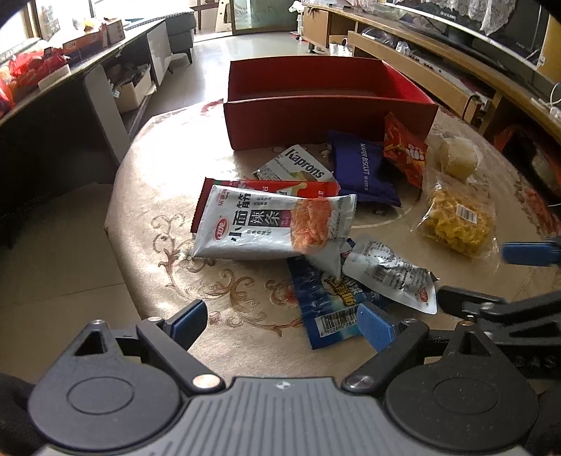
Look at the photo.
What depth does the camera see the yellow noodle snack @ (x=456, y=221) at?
Around 0.212 meters
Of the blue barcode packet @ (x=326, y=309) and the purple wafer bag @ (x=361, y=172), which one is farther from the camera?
The purple wafer bag
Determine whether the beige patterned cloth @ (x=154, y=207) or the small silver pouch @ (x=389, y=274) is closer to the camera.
The small silver pouch
